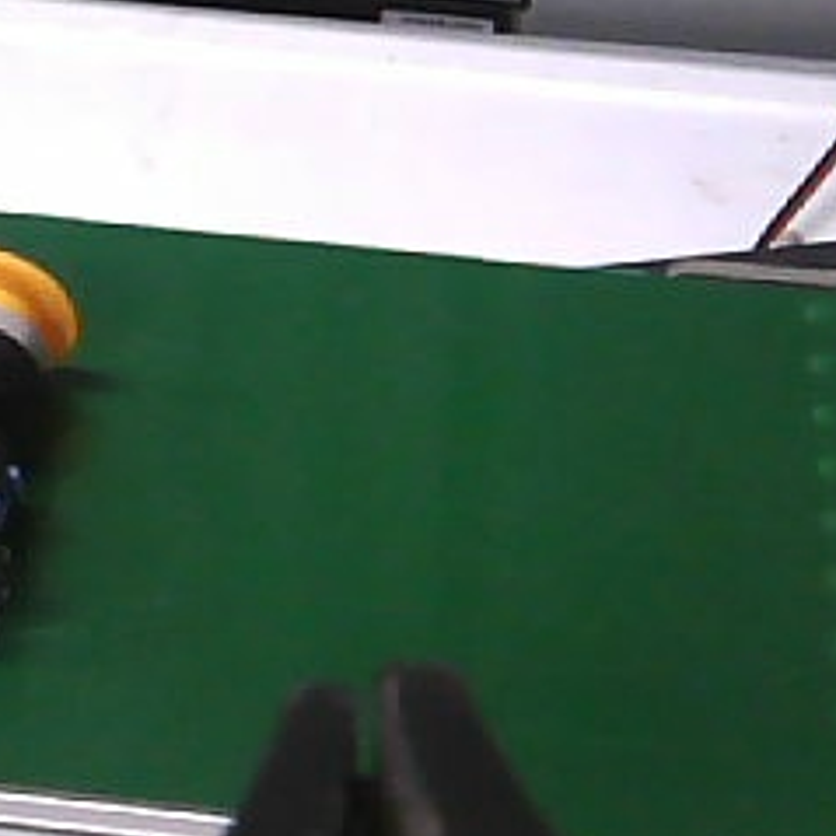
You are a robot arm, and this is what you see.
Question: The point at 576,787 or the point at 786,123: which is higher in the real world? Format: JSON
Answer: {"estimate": "point at 576,787"}

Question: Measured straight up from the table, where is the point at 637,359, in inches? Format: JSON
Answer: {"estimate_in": 2.7}

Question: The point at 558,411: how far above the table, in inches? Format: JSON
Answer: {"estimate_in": 2.7}

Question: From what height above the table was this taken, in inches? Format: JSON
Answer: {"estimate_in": 13.6}

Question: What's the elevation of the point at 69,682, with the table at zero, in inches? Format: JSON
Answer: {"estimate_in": 2.7}

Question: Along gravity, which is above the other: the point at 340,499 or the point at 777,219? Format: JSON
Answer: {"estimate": "point at 340,499"}

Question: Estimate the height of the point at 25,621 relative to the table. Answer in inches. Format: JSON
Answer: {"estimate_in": 2.7}

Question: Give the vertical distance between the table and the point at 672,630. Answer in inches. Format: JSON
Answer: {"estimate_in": 2.7}

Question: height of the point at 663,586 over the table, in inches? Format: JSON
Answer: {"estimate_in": 2.7}

